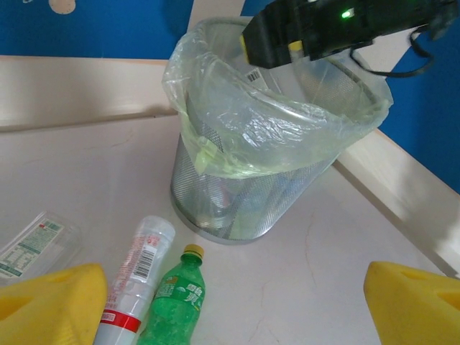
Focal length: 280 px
Current distance from fingertips to the bin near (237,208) (cm)?
Answer:
Around 31 cm to the bin.
Should the hand be moved left or right to match up with the green bottle?
Answer:
Left, I think.
From this vantage point, how far off is the green bottle (cm)?
Answer:
Approximately 33 cm.
Based on the hand-eye camera, up or down to aim at the green bottle?
Answer:
Camera frame says down.
